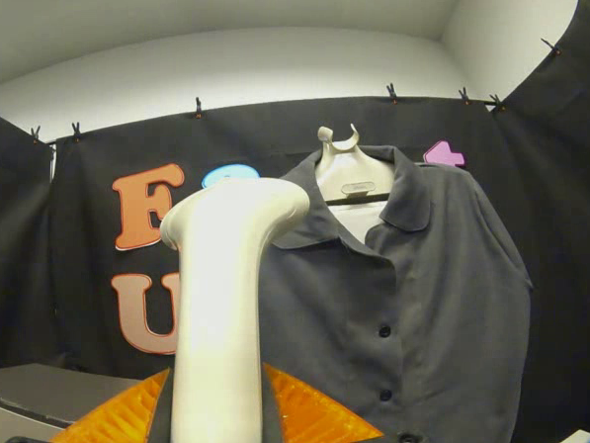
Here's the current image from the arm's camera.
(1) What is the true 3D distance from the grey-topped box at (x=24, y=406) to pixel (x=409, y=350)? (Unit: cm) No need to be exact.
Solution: 59 cm
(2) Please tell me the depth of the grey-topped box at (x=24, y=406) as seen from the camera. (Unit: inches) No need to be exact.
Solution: 12 in
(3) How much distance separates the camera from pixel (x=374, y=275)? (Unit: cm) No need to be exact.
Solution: 39 cm
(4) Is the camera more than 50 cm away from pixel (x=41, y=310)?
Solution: yes
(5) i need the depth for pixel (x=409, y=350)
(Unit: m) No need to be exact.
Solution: 0.35 m
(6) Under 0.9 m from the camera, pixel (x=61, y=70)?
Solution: no
